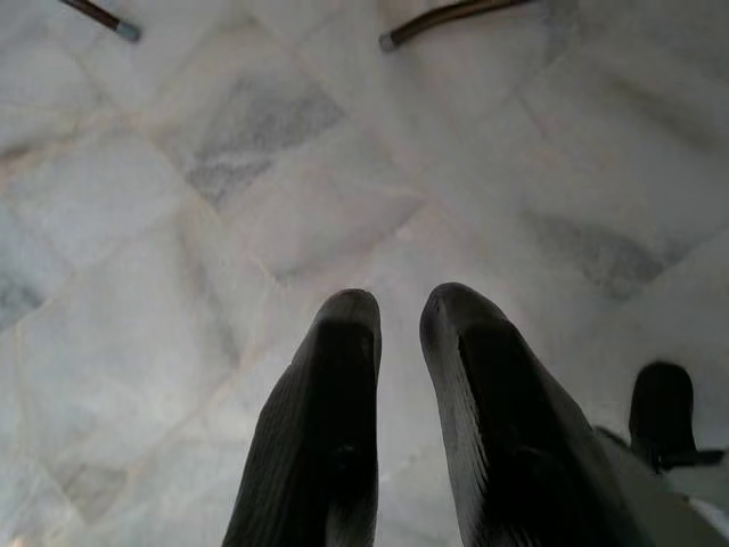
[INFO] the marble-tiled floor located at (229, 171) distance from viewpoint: 721 mm.
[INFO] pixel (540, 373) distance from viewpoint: 68 mm.
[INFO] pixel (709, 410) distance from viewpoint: 607 mm.
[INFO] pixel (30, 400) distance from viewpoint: 735 mm.
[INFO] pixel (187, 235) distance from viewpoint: 721 mm.
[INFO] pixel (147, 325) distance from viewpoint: 718 mm.
